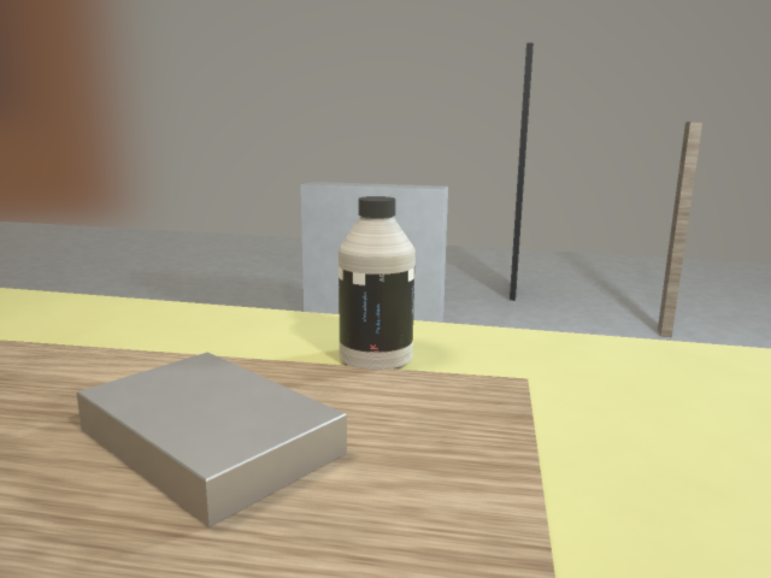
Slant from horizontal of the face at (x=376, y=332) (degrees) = 90 degrees
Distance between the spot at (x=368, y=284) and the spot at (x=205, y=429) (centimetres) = 18.0 centimeters
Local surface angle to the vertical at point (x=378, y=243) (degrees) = 35 degrees
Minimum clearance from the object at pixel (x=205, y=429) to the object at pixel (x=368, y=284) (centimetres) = 9.9 centimeters
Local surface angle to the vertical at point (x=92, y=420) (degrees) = 0 degrees
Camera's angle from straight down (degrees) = 74 degrees
